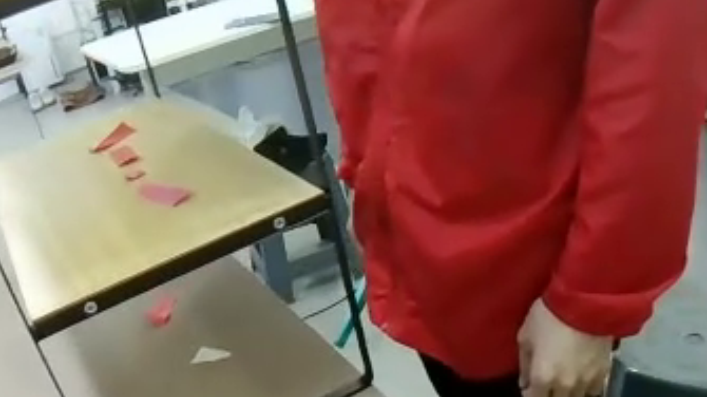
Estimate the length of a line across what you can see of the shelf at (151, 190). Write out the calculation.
Real span ≈ 19.9 cm
Endpoints: (10, 252), (250, 147)
Span in the image = √((250 - 10)² + (252 - 147)²) = 262 px
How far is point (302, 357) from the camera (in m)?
0.61
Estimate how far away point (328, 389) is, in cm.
57.2
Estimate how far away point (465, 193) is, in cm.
65.1
